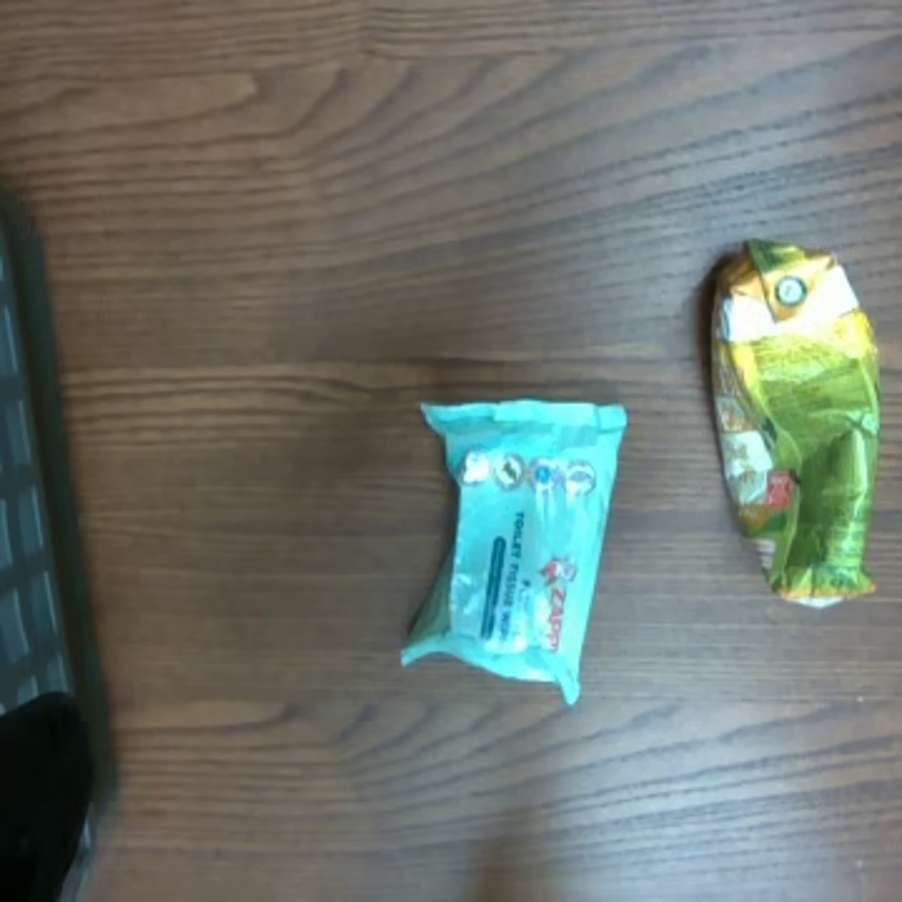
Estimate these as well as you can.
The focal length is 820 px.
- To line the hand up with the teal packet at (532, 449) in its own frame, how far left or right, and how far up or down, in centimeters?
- It's 1.2 cm right and 7.6 cm down.
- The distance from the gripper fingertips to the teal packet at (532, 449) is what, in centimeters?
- Distance is 24.7 cm.
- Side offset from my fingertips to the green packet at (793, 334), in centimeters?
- I'd say 10.4 cm right.
